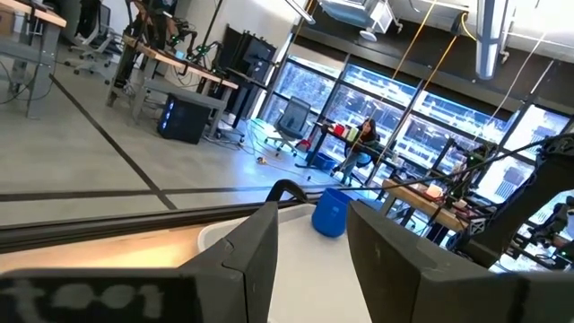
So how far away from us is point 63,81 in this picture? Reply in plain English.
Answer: 12.8 ft from the camera.
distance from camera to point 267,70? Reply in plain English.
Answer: 16.1 ft.
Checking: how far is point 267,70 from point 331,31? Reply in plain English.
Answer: That's roughly 5.1 ft.
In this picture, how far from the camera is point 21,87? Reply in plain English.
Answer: Estimated at 8.8 ft.
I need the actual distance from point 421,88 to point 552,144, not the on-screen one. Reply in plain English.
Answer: roughly 14.7 ft
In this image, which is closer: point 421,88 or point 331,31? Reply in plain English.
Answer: The nearer one is point 421,88.
